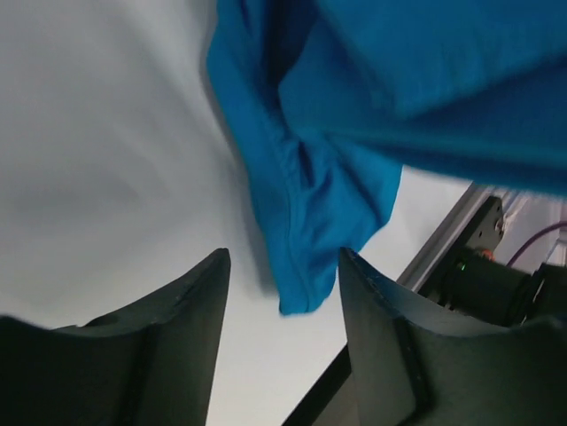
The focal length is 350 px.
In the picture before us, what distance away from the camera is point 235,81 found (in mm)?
151

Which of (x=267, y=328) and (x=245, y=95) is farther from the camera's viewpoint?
(x=267, y=328)

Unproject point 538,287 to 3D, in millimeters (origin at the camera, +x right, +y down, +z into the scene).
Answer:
(215, 64, 286)

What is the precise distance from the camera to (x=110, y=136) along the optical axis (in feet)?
0.455

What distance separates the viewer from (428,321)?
72 mm

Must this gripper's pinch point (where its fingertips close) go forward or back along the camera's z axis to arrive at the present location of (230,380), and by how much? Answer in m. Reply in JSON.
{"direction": "forward", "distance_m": 0.060}

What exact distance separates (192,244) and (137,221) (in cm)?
3.0

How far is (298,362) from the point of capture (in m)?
0.246

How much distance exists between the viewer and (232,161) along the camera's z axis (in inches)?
6.90

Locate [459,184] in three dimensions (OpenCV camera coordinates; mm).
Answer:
(169, -27, 332)

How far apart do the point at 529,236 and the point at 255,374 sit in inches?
18.46

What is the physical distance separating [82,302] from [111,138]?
0.072 meters

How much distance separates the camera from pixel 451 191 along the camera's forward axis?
1.069 feet

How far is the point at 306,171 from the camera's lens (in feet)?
0.599

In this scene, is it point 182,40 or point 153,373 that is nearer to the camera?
point 153,373

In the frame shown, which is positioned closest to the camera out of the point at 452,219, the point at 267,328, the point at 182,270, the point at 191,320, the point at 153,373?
the point at 153,373

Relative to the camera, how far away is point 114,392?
0.180 feet

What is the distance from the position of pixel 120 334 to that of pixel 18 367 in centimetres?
2.1

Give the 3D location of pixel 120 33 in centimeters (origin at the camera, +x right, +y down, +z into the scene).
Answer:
(-6.5, -6.9, 13.2)

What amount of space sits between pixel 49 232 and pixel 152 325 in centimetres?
9.5

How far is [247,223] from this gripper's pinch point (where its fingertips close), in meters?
0.046

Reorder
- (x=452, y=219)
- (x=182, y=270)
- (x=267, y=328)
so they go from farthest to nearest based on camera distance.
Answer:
(x=452, y=219) > (x=267, y=328) > (x=182, y=270)

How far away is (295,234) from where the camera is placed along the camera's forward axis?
0.621ft

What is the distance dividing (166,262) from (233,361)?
0.271 ft

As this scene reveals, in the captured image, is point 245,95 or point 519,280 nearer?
point 245,95

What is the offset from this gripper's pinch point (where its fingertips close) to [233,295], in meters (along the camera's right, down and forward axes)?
(-0.028, 0.030, 0.046)

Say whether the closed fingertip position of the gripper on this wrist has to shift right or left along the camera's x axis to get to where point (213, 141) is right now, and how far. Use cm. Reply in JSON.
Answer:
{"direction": "left", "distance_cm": 3.4}
